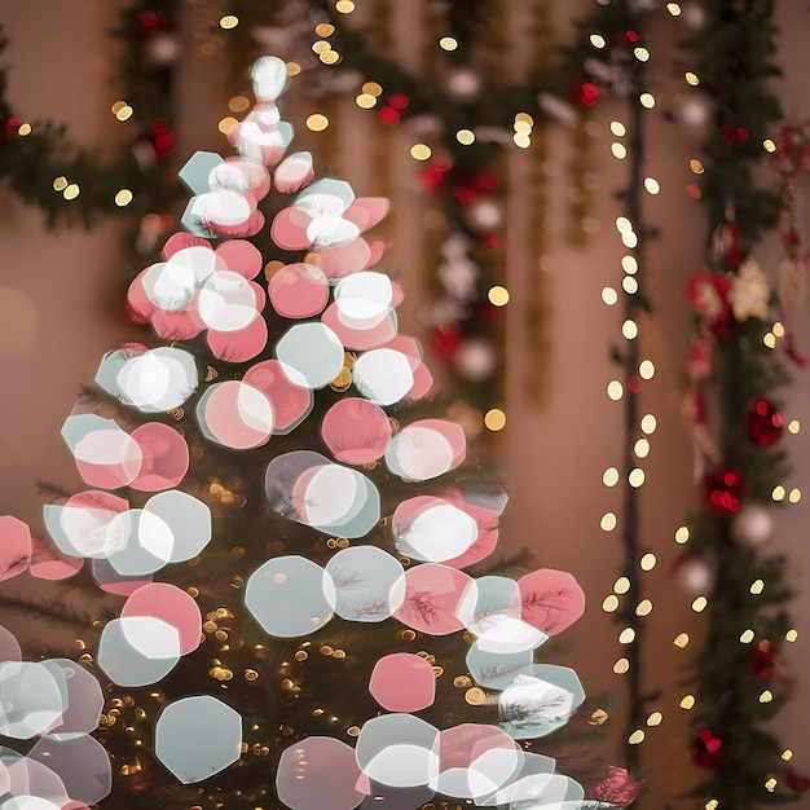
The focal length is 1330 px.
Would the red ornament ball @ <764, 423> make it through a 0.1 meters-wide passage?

Yes

